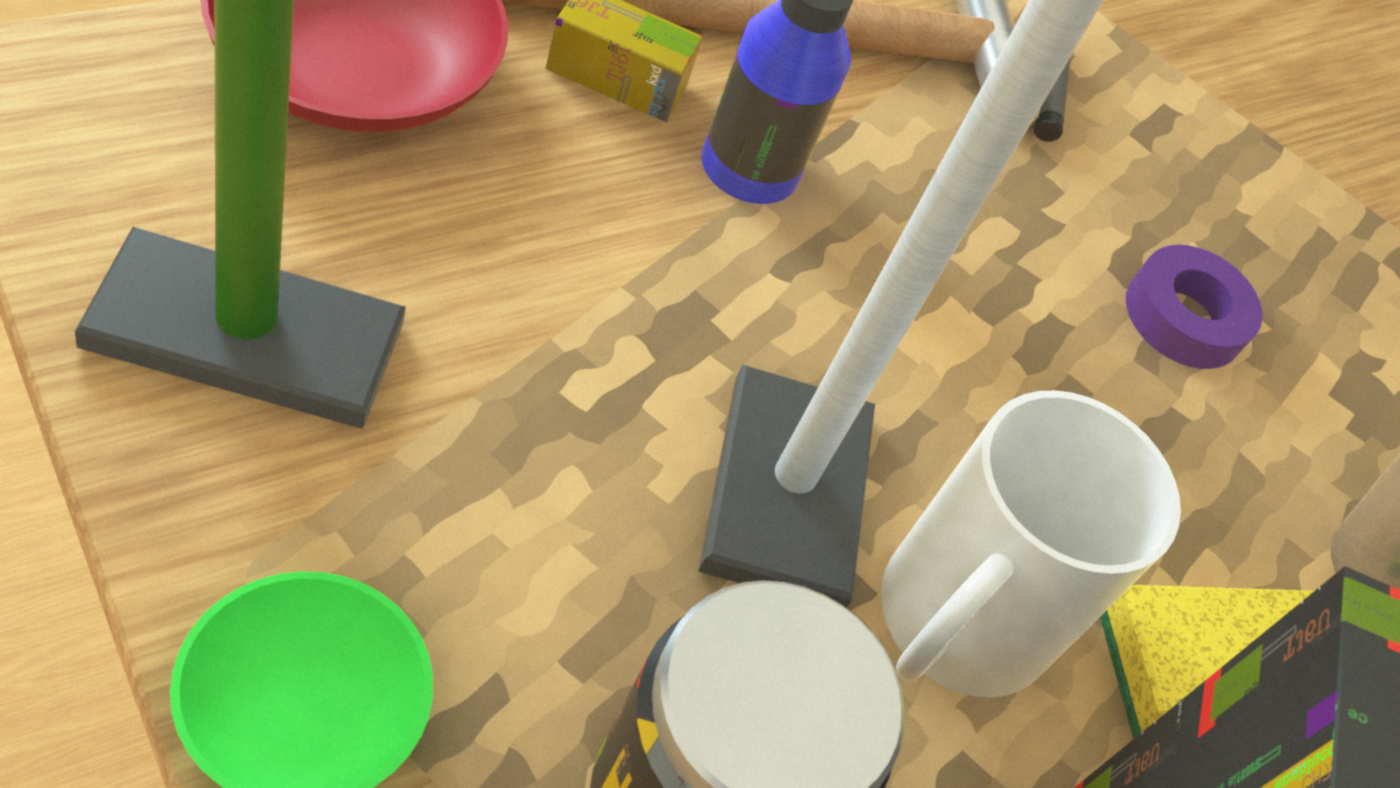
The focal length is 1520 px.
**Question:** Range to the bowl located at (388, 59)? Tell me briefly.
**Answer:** Depth: 727 millimetres.

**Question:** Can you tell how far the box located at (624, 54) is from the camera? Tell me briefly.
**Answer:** 732 millimetres from the camera.

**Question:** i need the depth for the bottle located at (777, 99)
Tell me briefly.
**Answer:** Around 685 millimetres.

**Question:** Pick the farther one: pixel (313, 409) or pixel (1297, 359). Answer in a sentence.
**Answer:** Pixel (1297, 359), it's more distant.

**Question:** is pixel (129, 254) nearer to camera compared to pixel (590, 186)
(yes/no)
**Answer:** yes

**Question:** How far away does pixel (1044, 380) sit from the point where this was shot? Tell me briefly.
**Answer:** Maybe 720 millimetres.

